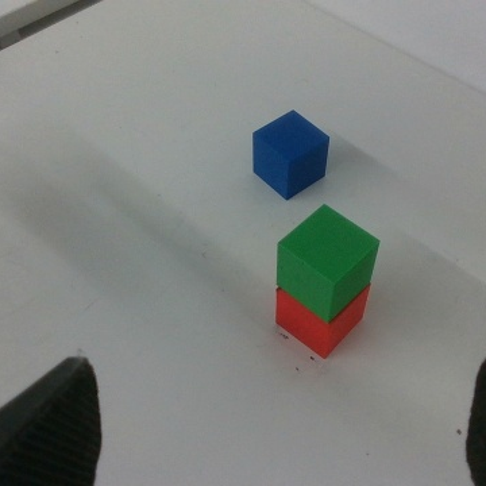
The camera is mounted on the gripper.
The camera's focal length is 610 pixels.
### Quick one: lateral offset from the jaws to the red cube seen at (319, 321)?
43 mm right

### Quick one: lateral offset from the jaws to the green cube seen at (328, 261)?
45 mm right

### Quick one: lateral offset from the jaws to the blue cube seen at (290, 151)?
29 mm right

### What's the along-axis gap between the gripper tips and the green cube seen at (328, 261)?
About 272 mm

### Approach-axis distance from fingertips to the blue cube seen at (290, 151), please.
About 440 mm

